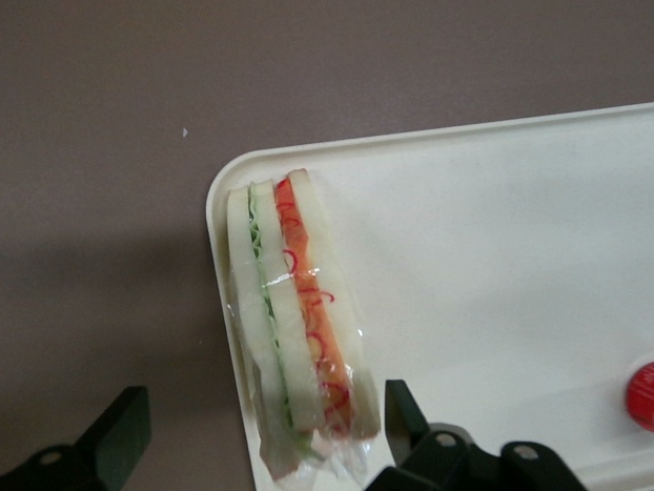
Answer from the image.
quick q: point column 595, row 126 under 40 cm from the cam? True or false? True.
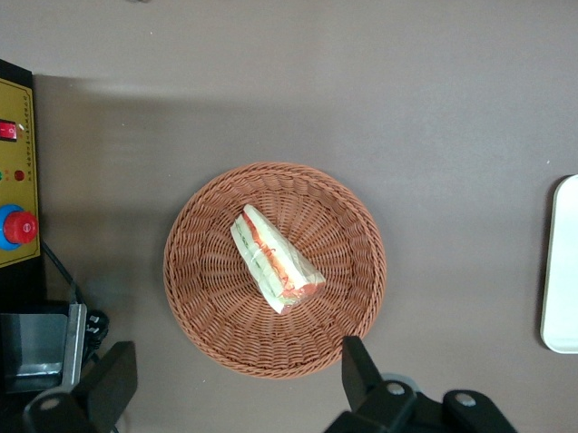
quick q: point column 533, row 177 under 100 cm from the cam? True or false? True.
